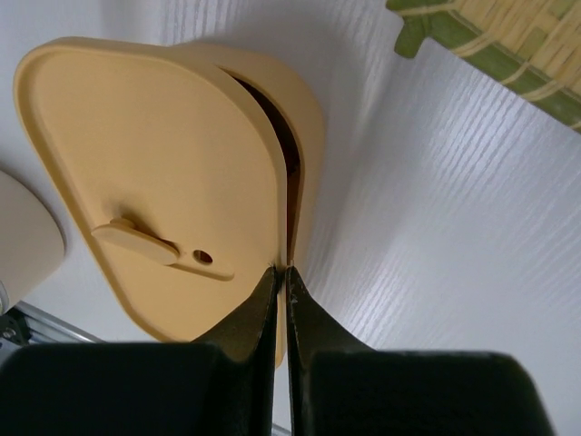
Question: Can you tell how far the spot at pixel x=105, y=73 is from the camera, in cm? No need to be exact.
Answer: 11 cm

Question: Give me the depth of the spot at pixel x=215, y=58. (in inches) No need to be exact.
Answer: 6 in

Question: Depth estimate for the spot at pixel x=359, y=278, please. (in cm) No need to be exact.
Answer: 22 cm

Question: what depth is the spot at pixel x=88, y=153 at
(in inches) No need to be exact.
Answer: 6 in

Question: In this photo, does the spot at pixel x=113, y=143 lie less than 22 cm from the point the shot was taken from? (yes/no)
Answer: yes

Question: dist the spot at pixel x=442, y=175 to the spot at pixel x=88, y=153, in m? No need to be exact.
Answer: 0.15 m

